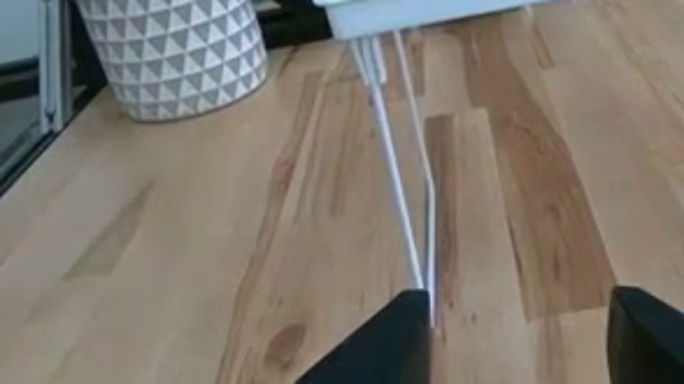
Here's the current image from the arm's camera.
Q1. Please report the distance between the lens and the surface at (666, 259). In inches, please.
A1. 13.0 in

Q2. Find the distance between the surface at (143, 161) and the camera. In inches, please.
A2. 23.1 in

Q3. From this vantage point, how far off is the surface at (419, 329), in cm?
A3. 9.1 cm

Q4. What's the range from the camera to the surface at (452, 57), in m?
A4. 0.624 m

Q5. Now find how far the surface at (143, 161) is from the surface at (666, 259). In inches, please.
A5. 15.6 in

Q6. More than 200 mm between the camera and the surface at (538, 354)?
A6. yep

